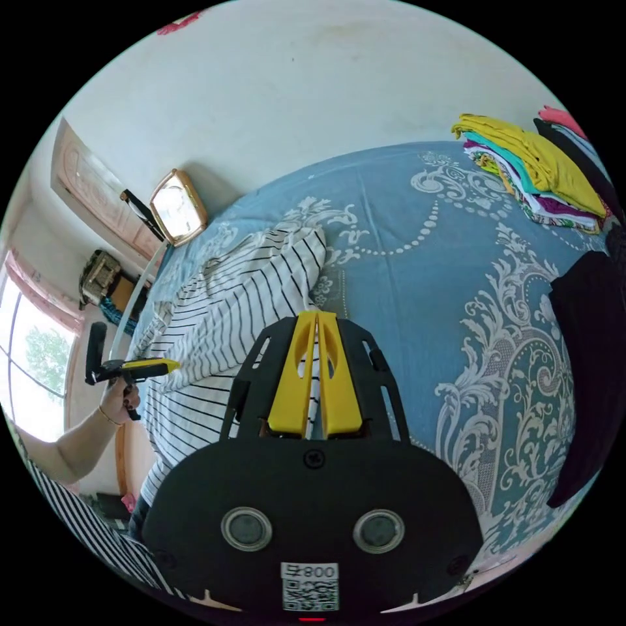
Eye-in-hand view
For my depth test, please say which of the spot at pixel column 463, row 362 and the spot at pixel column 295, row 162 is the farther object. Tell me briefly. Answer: I'd go with the spot at pixel column 295, row 162.
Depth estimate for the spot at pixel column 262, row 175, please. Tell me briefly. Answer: It's roughly 74.1 centimetres from the lens.
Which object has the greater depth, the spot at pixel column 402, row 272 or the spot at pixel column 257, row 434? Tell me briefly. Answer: The spot at pixel column 402, row 272 sits farther back.
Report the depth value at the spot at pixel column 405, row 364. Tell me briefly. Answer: The spot at pixel column 405, row 364 sits about 22.0 centimetres away.
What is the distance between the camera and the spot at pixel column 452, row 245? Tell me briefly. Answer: The depth is 25.4 centimetres.
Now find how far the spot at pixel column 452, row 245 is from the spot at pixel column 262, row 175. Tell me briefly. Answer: Best guess: 92.6 centimetres.
